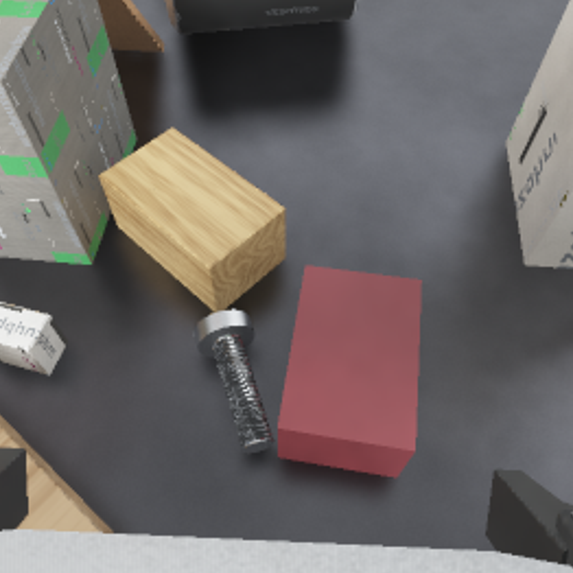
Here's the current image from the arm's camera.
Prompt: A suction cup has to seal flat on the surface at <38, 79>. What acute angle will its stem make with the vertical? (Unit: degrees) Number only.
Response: 90

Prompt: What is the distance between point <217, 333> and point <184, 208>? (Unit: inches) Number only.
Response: 2

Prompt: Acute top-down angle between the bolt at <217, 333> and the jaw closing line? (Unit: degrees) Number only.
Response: 71

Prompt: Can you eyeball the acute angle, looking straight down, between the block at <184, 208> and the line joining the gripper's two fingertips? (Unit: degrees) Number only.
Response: 43

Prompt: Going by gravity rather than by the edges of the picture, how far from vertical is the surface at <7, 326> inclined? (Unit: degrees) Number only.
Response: 90

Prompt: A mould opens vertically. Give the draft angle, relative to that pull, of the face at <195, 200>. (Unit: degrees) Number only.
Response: 90

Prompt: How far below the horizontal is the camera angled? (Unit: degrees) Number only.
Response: 56

